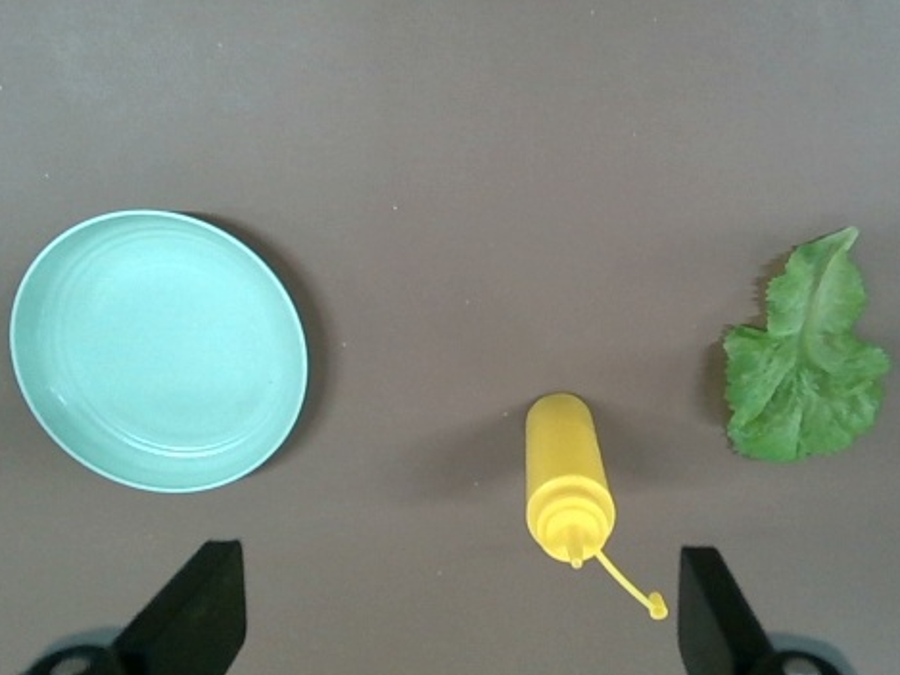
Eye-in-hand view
(1) Claim one: the green lettuce leaf sits left of the yellow squeeze bottle near (570,505). Claim two: the green lettuce leaf sits right of the yellow squeeze bottle near (570,505). Which claim is true, the first claim or the second claim? Answer in JSON.
Solution: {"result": "the second claim"}
(2) Which way, rightward or leftward in the camera's view, must the green lettuce leaf be slid to knock into the yellow squeeze bottle near (570,505)? Answer in JSON.
Solution: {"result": "leftward"}
(3) Picture a shutter sliding up over the image from the bottom. Which gets covered first: the yellow squeeze bottle near (570,505) or the green lettuce leaf? Answer in JSON.
Solution: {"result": "the yellow squeeze bottle"}
(4) Where would the mint-green plate near (160,348) land, top or bottom, once the image is given a quarter-turn clockwise? Answer in JSON.
Solution: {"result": "top"}
